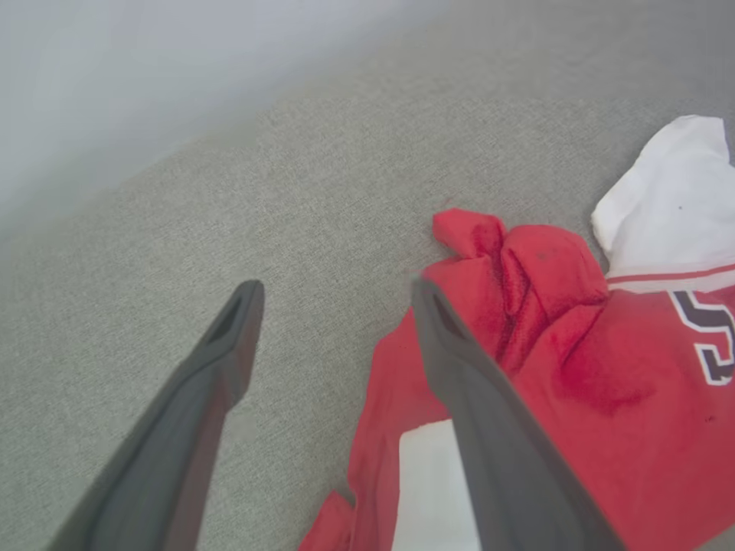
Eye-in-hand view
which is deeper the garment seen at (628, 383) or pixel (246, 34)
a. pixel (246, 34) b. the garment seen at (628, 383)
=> a. pixel (246, 34)
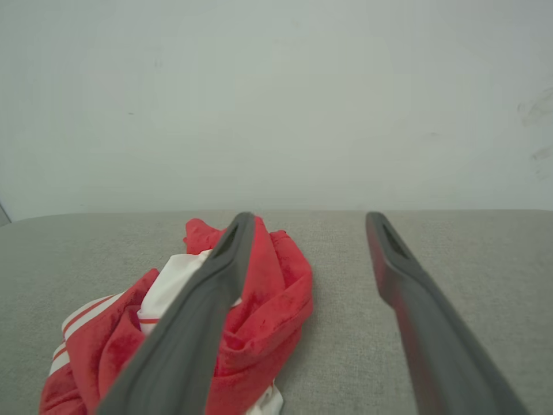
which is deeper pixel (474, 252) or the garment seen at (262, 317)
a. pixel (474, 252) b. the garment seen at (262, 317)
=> a. pixel (474, 252)
